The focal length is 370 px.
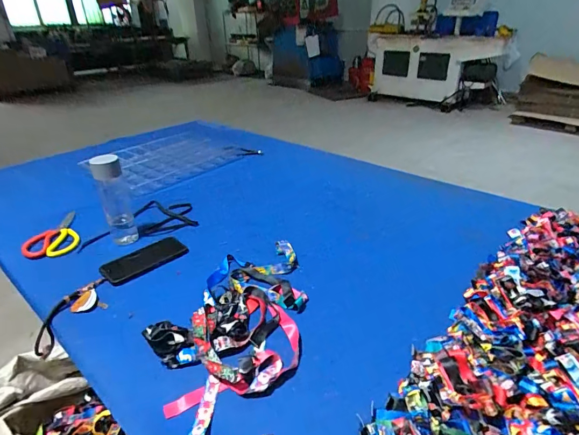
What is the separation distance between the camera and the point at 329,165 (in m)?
1.266

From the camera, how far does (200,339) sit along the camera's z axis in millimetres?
560

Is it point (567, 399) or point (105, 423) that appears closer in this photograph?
point (567, 399)

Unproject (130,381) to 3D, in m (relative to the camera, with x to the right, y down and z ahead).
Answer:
(-0.256, 0.264, 0.601)

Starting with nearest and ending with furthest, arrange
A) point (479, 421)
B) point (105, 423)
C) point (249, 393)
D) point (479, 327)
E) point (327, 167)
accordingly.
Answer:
point (479, 421), point (249, 393), point (479, 327), point (105, 423), point (327, 167)

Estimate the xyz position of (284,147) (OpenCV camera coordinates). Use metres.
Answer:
(-0.019, -0.256, 1.369)

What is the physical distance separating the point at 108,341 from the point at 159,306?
94 millimetres

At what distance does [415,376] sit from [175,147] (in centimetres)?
116.7

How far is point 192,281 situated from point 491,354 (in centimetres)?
51.6

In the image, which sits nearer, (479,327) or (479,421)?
(479,421)

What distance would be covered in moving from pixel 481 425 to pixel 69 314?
64.2 centimetres

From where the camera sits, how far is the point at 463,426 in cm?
42.6

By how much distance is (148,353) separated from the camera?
2.022ft

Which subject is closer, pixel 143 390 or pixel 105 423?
pixel 143 390

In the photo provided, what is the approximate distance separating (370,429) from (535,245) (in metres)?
0.535

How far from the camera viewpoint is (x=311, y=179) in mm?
1230

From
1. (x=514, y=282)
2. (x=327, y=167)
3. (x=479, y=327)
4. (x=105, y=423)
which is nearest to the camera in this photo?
(x=479, y=327)

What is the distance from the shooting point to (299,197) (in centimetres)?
128.0

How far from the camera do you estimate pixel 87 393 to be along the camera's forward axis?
95.7 centimetres

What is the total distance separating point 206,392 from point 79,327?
278 mm

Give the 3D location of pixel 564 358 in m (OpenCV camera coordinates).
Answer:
(0.373, 0.192, 0.506)

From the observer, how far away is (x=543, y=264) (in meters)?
0.677

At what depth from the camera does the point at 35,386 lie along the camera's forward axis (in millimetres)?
894
